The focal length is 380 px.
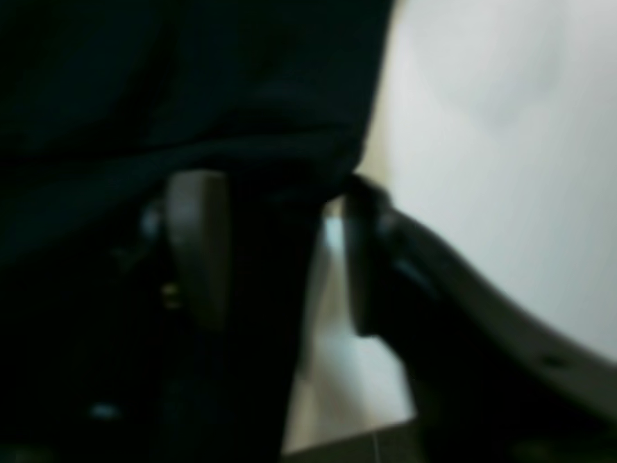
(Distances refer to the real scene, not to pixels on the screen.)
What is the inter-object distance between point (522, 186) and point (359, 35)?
7.8 centimetres

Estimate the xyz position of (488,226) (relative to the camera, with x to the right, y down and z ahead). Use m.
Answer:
(0.063, -0.002, 0.137)

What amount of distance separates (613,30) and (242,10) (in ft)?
0.463

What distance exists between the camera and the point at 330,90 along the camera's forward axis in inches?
4.39

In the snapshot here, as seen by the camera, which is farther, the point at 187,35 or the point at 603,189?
the point at 603,189

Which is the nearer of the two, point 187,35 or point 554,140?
point 187,35

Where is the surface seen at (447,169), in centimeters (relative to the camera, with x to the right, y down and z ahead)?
(4.8, -2.1, 13.5)

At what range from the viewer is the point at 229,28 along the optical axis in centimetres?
10.7

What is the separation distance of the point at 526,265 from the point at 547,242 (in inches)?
0.47

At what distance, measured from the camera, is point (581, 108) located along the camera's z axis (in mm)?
146

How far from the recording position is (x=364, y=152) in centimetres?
12.1

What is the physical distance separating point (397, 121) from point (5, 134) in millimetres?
116

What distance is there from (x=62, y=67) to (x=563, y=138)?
0.546ft

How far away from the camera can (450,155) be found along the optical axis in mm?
135

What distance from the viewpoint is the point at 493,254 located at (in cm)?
13.8

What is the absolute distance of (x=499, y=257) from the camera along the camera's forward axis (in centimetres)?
13.8

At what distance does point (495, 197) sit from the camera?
138mm

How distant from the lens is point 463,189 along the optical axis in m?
0.136

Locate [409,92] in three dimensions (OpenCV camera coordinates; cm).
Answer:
(3.4, -4.7, 13.2)

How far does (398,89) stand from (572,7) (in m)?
0.078
